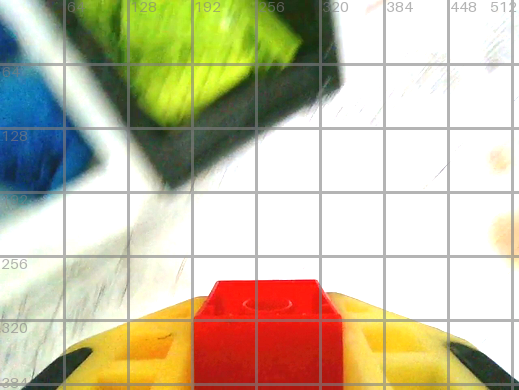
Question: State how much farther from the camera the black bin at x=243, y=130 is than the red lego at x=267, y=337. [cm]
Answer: The black bin at x=243, y=130 is farther by 9.4 cm.

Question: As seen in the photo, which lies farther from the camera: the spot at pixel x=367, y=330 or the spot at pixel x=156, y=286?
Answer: The spot at pixel x=156, y=286 is the more distant one.

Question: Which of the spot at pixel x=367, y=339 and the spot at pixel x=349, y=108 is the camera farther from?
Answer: I think the spot at pixel x=349, y=108.

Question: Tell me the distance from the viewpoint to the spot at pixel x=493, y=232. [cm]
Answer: The spot at pixel x=493, y=232 sits about 20.0 cm away.

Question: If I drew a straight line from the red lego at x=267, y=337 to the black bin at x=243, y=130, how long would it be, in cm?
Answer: Best guess: 11.3 cm.

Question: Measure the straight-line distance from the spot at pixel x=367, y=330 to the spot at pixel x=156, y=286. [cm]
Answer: That's roughly 13.0 cm.

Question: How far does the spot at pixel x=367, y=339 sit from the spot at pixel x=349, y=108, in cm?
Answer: It's about 17.3 cm.

